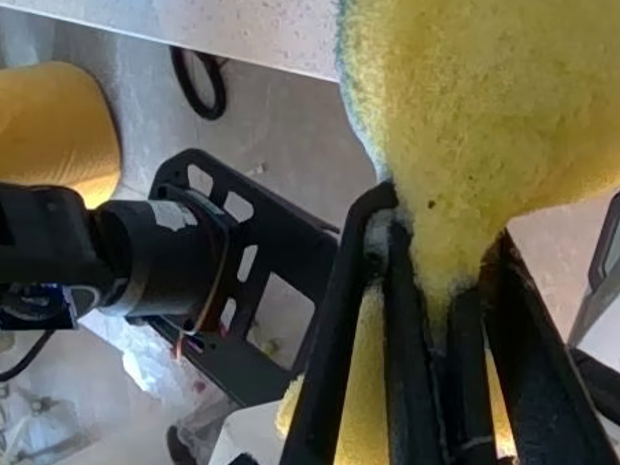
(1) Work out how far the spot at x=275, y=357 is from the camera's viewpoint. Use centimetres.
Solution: 67.4
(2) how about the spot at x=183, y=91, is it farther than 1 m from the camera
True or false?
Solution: true
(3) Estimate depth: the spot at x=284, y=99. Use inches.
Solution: 79.3
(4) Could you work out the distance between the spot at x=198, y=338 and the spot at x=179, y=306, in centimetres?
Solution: 4.7
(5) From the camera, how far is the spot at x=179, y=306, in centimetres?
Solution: 67.3
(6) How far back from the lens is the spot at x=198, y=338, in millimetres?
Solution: 710
